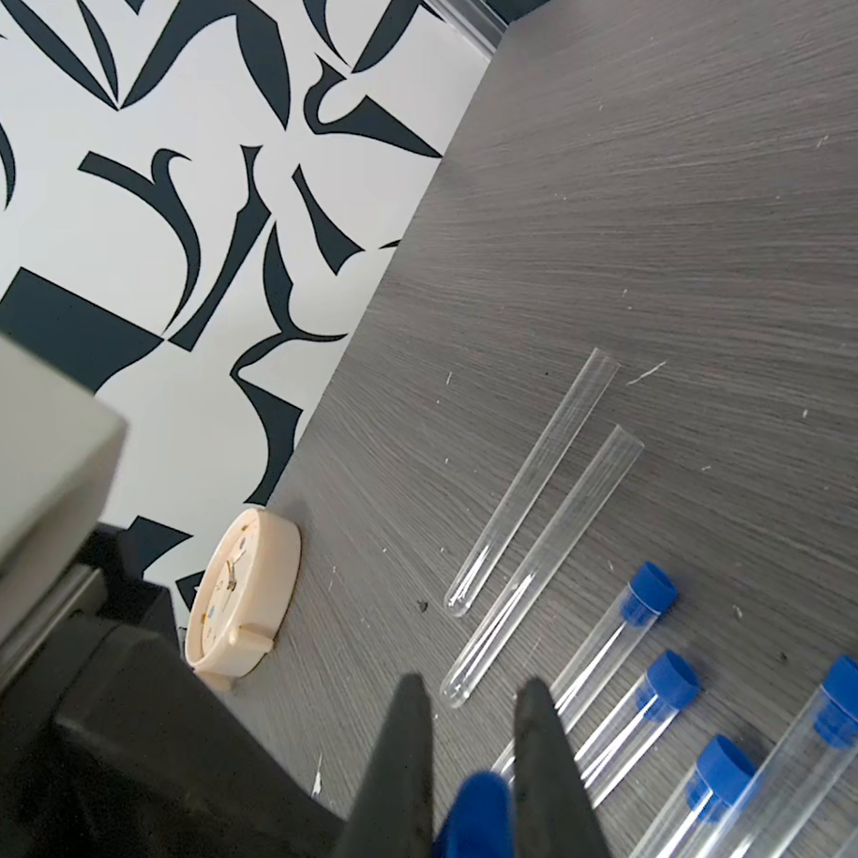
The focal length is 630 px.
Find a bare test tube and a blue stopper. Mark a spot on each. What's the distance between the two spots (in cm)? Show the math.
Bare test tube: at (599, 368), depth ≈ 34.1 cm
Blue stopper: at (474, 845), depth ≈ 6.2 cm
Gap in the image plane ≈ 6.8 cm
Depth gap = 34.1 - 6.2 = 27.9 cm
Straight-line distance = √(gap in the image plane² + depth gap²) = √(6.8² + 27.9²) = 28.7 cm
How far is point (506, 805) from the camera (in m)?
0.068
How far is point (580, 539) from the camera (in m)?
0.299
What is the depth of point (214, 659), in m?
0.490
